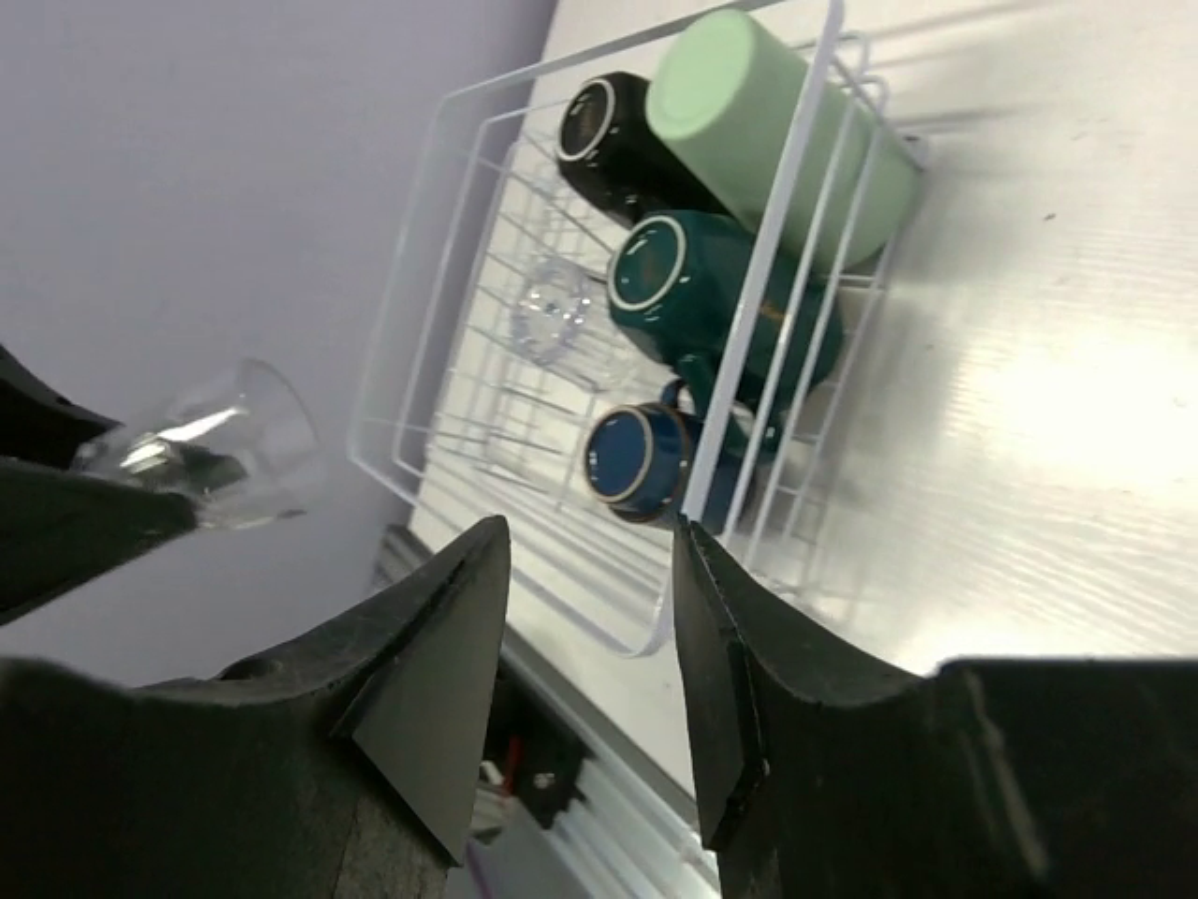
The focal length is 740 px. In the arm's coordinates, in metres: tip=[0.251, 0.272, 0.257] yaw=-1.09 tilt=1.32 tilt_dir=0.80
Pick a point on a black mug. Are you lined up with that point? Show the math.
Black mug: at (613, 160)
Where the gripper would land if lowered vertically: (1064, 603)
Offset right in the image ~ -0.141 m
Offset up in the image ~ 0.236 m
Image right, in the arm's axes = (cos(yaw), sin(yaw)) = (cos(-1.09), sin(-1.09)) = (0.462, -0.887)
Image up, in the arm's axes = (-sin(yaw), cos(yaw)) = (0.887, 0.462)
Move = offset right * image right + offset up * image up = -0.141 * (0.462, -0.887) + 0.236 * (0.887, 0.462) = (0.144, 0.234) m
Target = tip + move = (0.251, 0.272) + (0.144, 0.234) = (0.395, 0.506) m
Distance to move = sqrt(0.144**2 + 0.234**2) = 0.275 m
Lined up (within 0.02 m)? 0.275 >= 0.02, so no
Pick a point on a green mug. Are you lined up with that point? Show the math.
Green mug: at (676, 272)
Where the gripper would land if lowered vertically: (1064, 603)
Offset right in the image ~ -0.089 m
Offset up in the image ~ 0.142 m
Image right, in the arm's axes = (cos(yaw), sin(yaw)) = (cos(-1.09), sin(-1.09)) = (0.462, -0.887)
Image up, in the arm's axes = (-sin(yaw), cos(yaw)) = (0.887, 0.462)
Move = offset right * image right + offset up * image up = -0.089 * (0.462, -0.887) + 0.142 * (0.887, 0.462) = (0.085, 0.145) m
Target = tip + move = (0.251, 0.272) + (0.085, 0.145) = (0.336, 0.417) m
Distance to move = sqrt(0.085**2 + 0.145**2) = 0.168 m
Lined up (within 0.02 m)? 0.168 >= 0.02, so no
